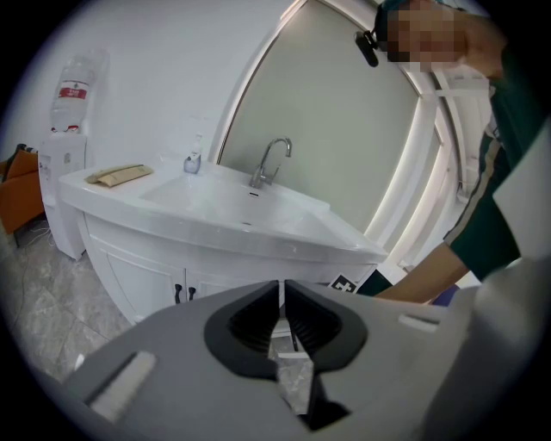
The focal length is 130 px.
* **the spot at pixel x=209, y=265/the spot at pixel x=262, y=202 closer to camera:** the spot at pixel x=209, y=265
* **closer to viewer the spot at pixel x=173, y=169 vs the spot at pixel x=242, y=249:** the spot at pixel x=242, y=249
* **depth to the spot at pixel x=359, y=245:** 469 mm
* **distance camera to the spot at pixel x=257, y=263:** 271 mm
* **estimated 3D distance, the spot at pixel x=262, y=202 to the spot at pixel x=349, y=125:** 894 mm
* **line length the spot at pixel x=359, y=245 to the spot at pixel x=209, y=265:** 523 mm
